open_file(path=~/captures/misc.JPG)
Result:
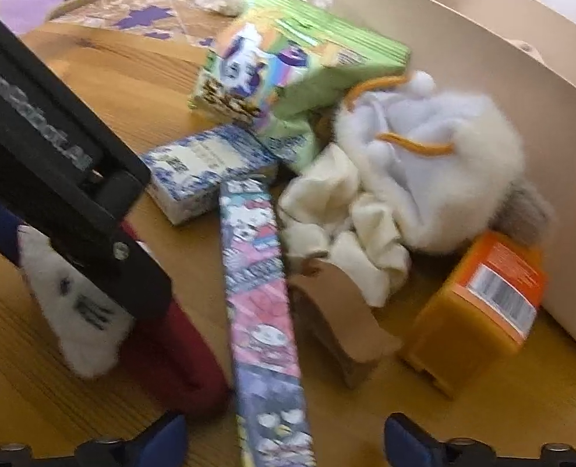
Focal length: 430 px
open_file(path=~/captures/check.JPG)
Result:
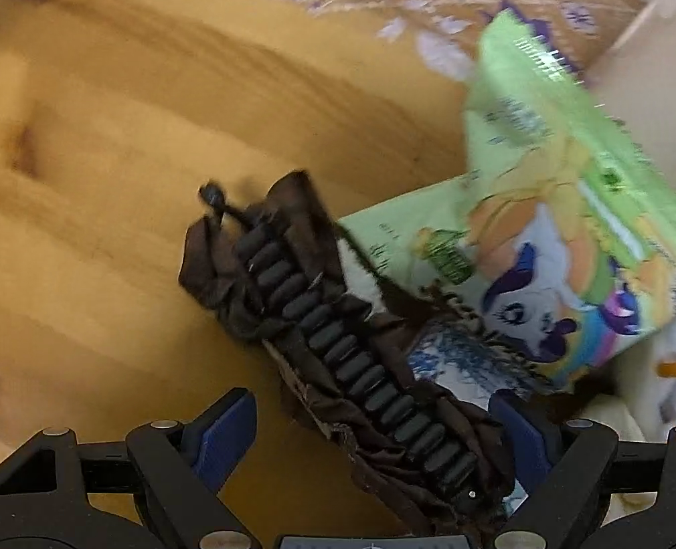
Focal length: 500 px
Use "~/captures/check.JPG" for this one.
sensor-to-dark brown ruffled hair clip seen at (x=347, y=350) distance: 131 millimeters
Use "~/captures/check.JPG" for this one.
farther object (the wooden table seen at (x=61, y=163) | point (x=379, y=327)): The wooden table seen at (x=61, y=163)
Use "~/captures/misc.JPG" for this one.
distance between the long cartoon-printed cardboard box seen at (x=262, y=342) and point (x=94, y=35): 402 millimeters
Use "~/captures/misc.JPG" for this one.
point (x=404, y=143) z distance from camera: 180 millimeters
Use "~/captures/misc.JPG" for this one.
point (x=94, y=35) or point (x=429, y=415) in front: Point (x=429, y=415)
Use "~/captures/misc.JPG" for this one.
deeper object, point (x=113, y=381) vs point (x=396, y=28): Point (x=396, y=28)
